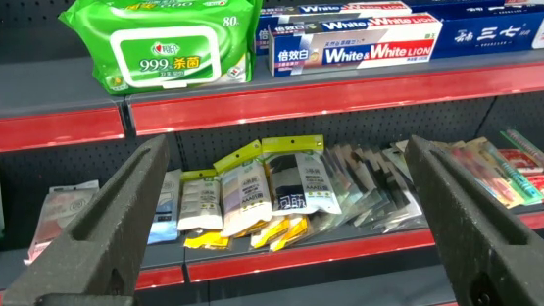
How far off is point (176, 218) from whoever took this picture?
(A) 70.8 centimeters
(B) 138.2 centimeters
(C) 36.3 centimeters
A
How far off is point (282, 133) from whoever took this picture?
(A) 38.9 centimeters
(B) 187.4 centimeters
(C) 85.4 centimeters
(D) 17.7 centimeters
C
How far off is point (216, 79) from whoever took this picture?
(A) 76.8 centimeters
(B) 40.0 centimeters
B
How far off is point (45, 119) from whoever took this picture?
(A) 38.4 centimeters
(B) 14.4 centimeters
(C) 8.8 centimeters
(D) 23.5 centimeters
A
How far off is point (299, 274) from whoever took this picture?
(A) 102.2 centimeters
(B) 49.7 centimeters
A
How far off is point (111, 93) from whoever took this picture?
(A) 40.2 centimeters
(B) 24.6 centimeters
(C) 65.5 centimeters
A
